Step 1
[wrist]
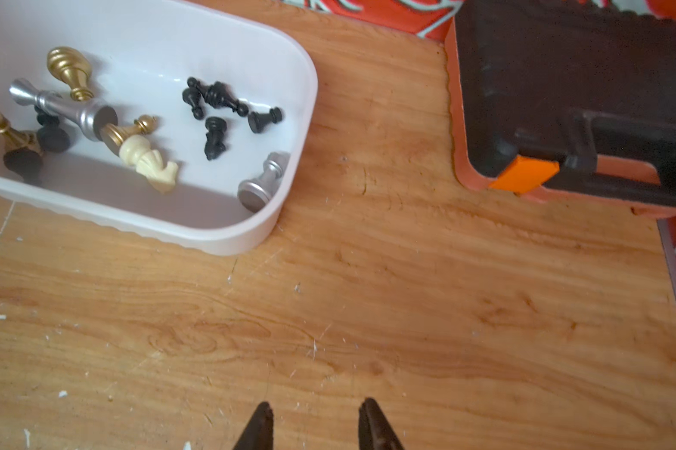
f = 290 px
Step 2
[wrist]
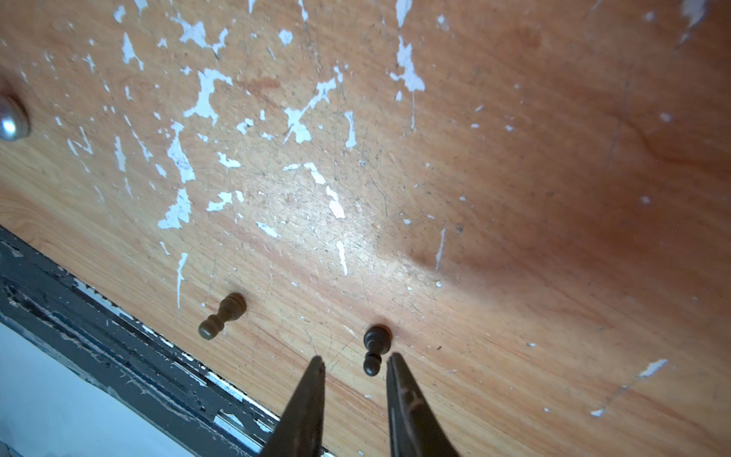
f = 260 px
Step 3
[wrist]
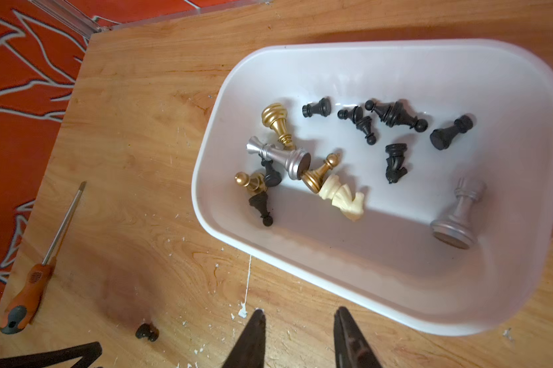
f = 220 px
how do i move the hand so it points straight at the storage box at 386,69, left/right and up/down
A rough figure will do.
Adjust 6 centimeters to the right and 9 centimeters up.
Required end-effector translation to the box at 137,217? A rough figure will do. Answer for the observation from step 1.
The box at 137,217 is 10 centimeters to the left, 3 centimeters up and 9 centimeters forward.
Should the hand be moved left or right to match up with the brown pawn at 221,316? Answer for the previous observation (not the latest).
Left, I think.
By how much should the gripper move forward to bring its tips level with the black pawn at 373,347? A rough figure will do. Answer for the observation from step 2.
The black pawn at 373,347: 3 centimeters.
